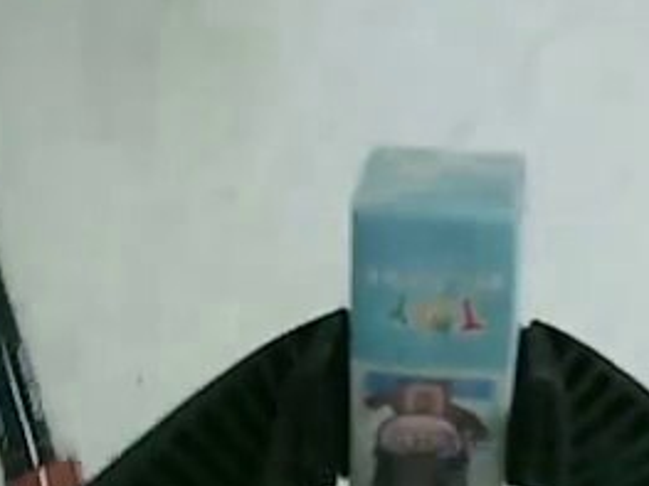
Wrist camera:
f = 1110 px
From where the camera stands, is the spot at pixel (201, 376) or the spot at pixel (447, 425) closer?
the spot at pixel (447, 425)

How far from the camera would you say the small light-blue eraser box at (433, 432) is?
12 centimeters

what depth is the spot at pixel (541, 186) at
26 centimeters

